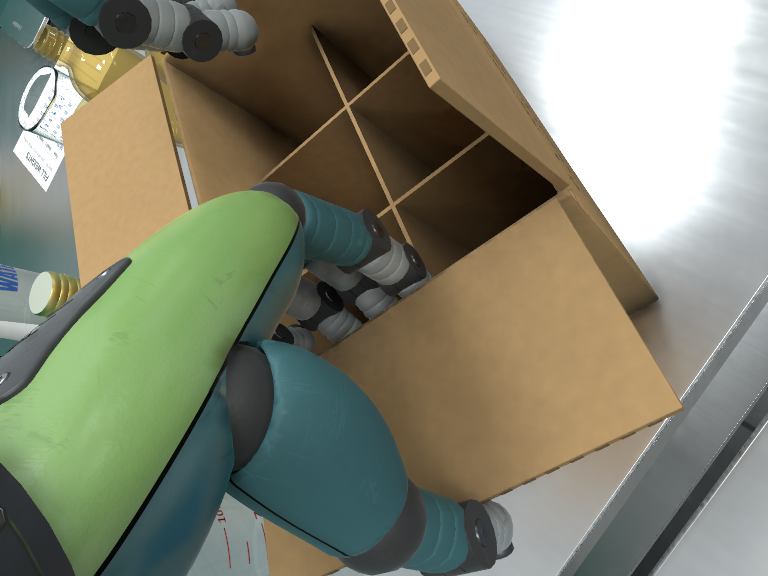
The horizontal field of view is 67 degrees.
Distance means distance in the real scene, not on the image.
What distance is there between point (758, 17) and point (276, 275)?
32.5 centimetres

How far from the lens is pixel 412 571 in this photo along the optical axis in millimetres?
349

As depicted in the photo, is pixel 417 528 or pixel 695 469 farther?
pixel 695 469

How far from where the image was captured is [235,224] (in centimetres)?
11.8

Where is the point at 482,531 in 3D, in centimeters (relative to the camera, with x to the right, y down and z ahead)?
(2.5, 6.2, 14.8)

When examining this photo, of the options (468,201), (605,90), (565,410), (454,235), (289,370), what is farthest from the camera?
(605,90)

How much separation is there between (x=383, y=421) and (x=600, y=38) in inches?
12.94

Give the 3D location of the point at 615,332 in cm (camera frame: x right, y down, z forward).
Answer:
(6.0, 1.1, 14.9)

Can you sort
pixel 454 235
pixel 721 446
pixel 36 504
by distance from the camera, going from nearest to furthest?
pixel 36 504 → pixel 454 235 → pixel 721 446

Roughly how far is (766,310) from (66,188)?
989 mm

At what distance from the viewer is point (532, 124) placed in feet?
0.769

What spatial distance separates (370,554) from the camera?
11.7cm

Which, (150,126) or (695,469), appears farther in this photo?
(695,469)

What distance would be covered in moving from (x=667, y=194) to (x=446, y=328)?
0.198 m

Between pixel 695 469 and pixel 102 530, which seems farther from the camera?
pixel 695 469

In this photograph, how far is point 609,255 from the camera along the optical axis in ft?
0.750

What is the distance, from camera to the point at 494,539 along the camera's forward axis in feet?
0.498

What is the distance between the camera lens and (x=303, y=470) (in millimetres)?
99

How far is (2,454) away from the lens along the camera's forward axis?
0.071 meters

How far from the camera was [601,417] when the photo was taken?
0.144 meters

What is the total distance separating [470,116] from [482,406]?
0.081 m

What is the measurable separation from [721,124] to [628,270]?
12.1 cm

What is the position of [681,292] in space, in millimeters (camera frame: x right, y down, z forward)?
(154, 2, 300)
